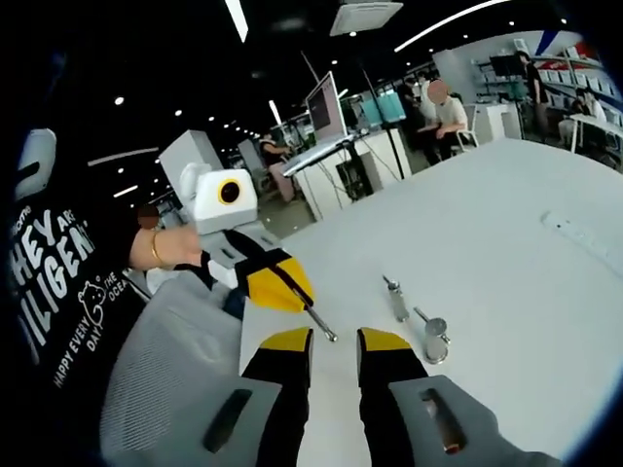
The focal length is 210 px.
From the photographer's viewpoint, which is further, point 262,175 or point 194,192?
point 262,175

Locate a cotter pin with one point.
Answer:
(317, 320)

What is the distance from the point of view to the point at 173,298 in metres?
0.28

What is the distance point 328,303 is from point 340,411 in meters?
0.17

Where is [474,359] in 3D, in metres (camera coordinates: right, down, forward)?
(0.156, 0.126, 0.144)

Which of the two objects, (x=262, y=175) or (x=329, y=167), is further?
(x=262, y=175)

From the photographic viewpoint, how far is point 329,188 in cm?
202.5

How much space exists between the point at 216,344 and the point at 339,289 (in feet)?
0.77

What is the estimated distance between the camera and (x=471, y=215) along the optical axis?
0.33m

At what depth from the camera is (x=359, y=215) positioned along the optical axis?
0.52m

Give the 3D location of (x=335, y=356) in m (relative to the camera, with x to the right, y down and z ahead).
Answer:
(0.014, 0.148, 0.228)

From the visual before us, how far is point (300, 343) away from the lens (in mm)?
90

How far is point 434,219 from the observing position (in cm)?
37.6

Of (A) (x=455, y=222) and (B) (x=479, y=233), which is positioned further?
(A) (x=455, y=222)

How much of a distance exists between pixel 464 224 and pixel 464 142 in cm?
221.2

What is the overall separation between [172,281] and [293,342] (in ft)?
1.13

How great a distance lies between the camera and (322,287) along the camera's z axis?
352 millimetres

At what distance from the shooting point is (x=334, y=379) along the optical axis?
0.20m
